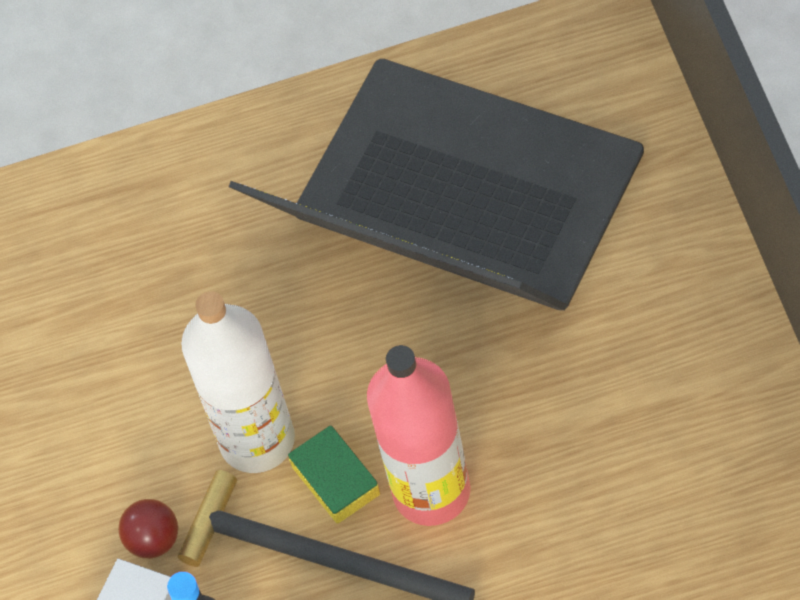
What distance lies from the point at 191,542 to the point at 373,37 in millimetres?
1471

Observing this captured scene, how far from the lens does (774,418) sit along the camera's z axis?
3.019 metres

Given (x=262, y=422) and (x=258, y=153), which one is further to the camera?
(x=258, y=153)

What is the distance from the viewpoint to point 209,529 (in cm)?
300.6

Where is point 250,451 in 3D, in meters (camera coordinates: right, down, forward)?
(-0.167, 0.169, 3.012)

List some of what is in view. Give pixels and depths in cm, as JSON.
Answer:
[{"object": "bottle", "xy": [419, 438], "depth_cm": 281.7}]

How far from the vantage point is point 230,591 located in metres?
2.989

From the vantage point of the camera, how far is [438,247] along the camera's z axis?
3165 millimetres

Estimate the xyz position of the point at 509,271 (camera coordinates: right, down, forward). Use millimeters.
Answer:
(127, -33, 3138)

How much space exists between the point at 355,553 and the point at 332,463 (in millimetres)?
111

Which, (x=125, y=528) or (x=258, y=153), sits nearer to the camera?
(x=125, y=528)

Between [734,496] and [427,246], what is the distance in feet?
1.567

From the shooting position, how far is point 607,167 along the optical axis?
3194 millimetres

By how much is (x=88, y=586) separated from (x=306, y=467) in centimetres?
27.7

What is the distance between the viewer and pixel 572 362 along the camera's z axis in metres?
3.083

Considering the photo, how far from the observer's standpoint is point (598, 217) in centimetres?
316.1

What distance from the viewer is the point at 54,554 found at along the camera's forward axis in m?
3.036
